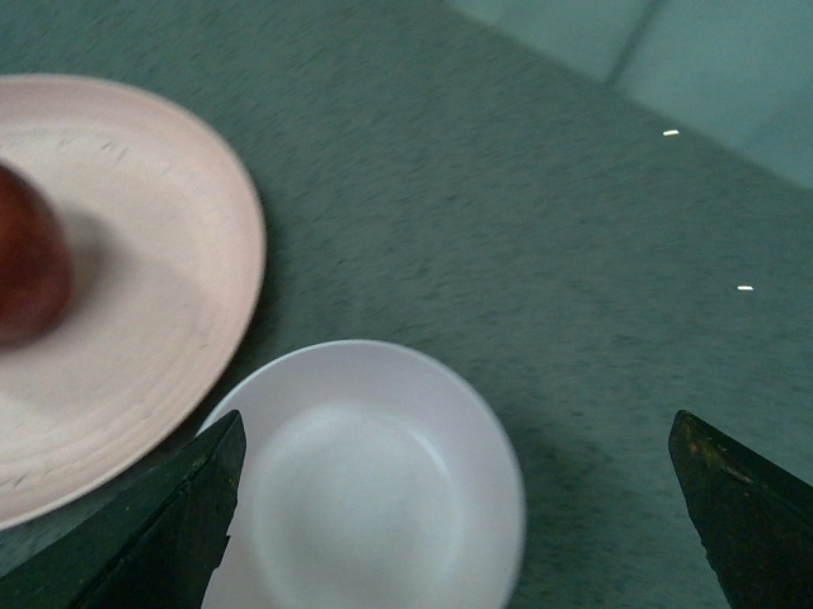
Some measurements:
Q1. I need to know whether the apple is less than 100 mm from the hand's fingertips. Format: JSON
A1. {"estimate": false}

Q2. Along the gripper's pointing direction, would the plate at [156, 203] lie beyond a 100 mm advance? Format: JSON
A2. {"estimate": true}

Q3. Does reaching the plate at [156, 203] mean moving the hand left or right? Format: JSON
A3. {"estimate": "left"}

